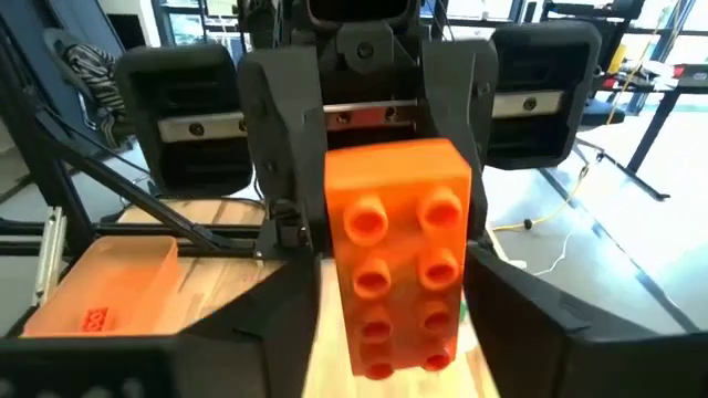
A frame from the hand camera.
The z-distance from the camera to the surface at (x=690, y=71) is two hundred thirty-six centimetres.
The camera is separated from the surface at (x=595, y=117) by two hundred eighty-eight centimetres.
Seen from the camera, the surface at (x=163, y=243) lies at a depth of fifty-nine centimetres.
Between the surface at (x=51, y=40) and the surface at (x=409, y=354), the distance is one hundred ninety-two centimetres.
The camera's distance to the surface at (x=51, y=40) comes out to one hundred forty-one centimetres.
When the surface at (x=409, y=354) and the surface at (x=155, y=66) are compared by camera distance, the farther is the surface at (x=155, y=66).
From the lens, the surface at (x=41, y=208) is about two hundred six centimetres away.
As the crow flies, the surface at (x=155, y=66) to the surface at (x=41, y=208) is two hundred sixty-two centimetres.
